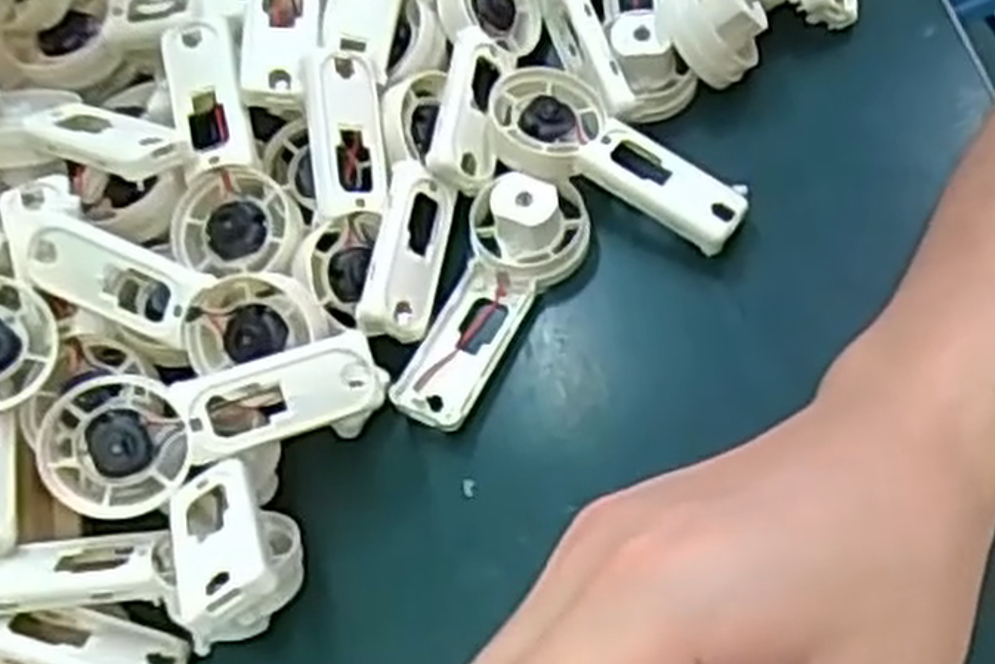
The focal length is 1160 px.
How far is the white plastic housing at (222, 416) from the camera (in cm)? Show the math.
Edge pixels: (33, 456), (386, 393)
Actual span ≈ 10.5 cm
Span in the image = √((386 - 33)² + (456 - 393)²) = 359 px
Distance from the camera = focal length × actual span / span in the image = 1160 × 10.5 / 359 = 33.9 cm
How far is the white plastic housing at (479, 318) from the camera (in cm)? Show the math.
Edge pixels: (551, 183), (439, 431)
Actual span ≈ 8.9 cm
Span in the image = √((551 - 439)² + (431 - 183)²) = 272 px
Distance from the camera = focal length × actual span / span in the image = 1160 × 8.9 / 272 = 38.0 cm
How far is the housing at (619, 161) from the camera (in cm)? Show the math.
Edge pixels: (490, 98), (747, 213)
Actual span ≈ 9.6 cm
Span in the image = √((747 - 490)² + (213 - 98)²) = 282 px
Distance from the camera = focal length × actual span / span in the image = 1160 × 9.6 / 282 = 39.5 cm
